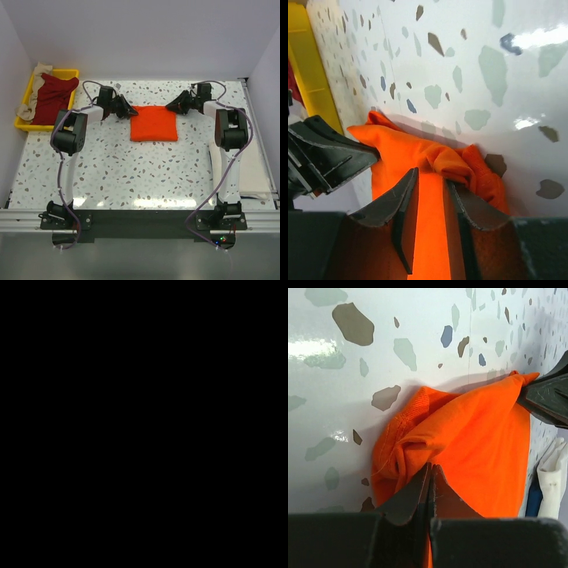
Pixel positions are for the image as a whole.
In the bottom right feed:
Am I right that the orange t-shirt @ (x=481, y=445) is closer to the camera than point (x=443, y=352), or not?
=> no
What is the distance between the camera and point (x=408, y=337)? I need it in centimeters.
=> 13.0 cm
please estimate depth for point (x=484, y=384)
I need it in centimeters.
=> 21.3 cm
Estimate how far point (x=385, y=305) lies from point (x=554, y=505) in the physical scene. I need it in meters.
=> 0.478 m
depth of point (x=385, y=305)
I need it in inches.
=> 4.5 in
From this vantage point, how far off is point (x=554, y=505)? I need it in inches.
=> 17.3 in
